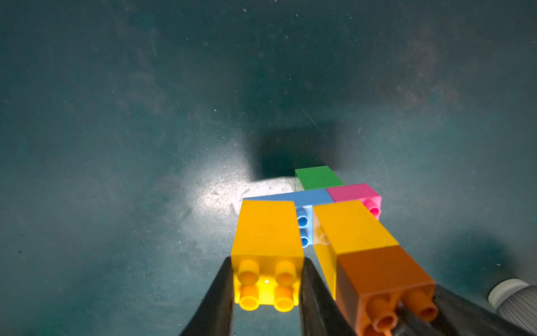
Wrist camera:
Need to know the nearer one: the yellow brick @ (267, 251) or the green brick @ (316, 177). the yellow brick
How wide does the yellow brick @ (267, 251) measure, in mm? 32 millimetres
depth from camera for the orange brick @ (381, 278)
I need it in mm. 76 millimetres
